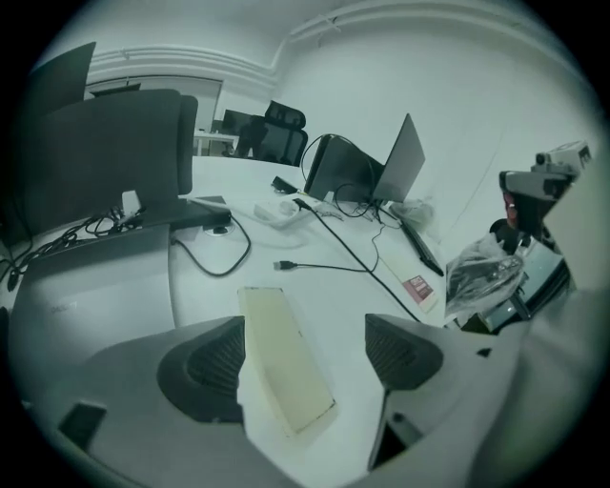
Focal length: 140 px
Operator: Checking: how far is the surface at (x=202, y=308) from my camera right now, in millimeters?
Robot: 154 millimeters
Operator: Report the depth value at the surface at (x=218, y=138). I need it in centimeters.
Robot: 178.5 centimeters
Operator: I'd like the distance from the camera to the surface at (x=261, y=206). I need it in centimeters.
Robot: 34.3 centimeters
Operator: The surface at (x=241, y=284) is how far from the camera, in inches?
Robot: 8.1 inches
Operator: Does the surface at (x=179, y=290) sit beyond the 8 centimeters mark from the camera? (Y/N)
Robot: Y
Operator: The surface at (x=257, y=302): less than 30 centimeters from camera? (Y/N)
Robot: Y
